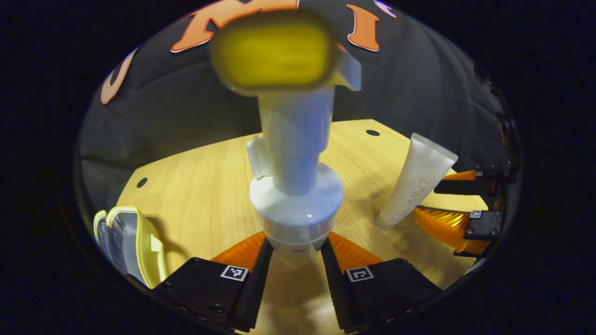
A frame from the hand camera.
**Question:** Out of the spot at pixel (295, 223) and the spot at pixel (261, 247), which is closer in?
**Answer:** The spot at pixel (295, 223).

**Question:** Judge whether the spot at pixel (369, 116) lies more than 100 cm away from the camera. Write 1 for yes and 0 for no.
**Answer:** 0

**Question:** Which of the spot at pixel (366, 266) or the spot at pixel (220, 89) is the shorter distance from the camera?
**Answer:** The spot at pixel (366, 266).

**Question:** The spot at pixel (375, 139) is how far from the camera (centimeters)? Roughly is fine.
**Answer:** 45 cm.

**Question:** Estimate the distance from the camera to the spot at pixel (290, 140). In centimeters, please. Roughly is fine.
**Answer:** 6 cm.

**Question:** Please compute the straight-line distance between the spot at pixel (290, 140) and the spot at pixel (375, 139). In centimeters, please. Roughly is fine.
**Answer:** 49 cm.

